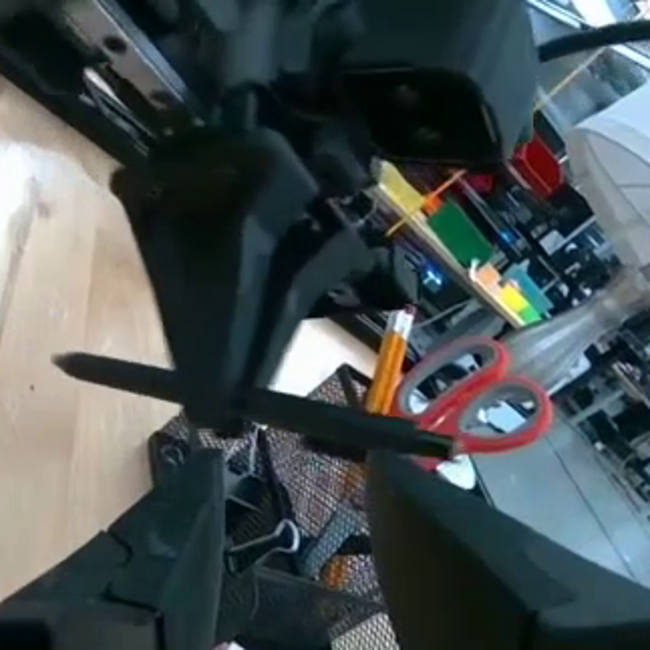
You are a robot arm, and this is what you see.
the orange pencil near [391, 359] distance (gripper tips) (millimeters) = 250
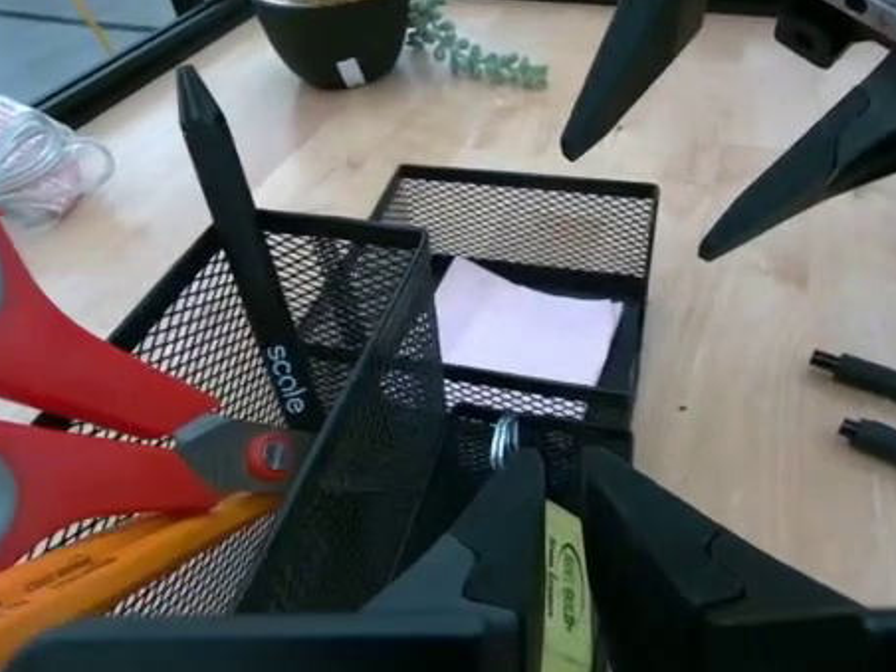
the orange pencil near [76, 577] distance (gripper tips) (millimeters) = 73
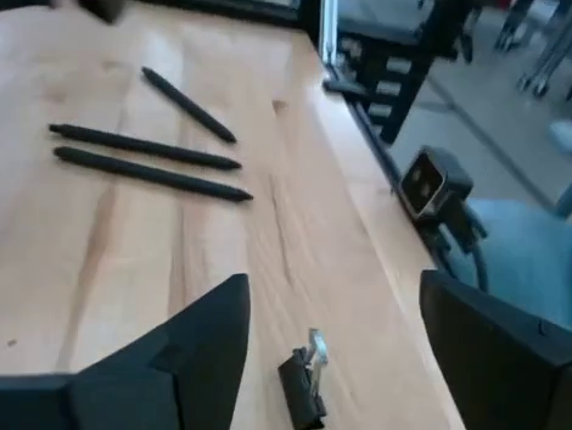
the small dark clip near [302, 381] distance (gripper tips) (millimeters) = 89
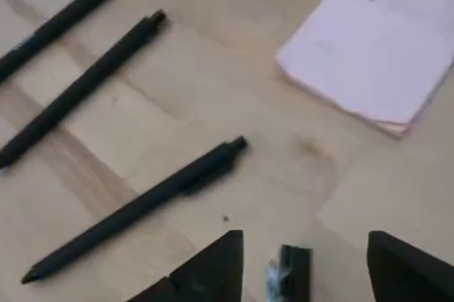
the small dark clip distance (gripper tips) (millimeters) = 62
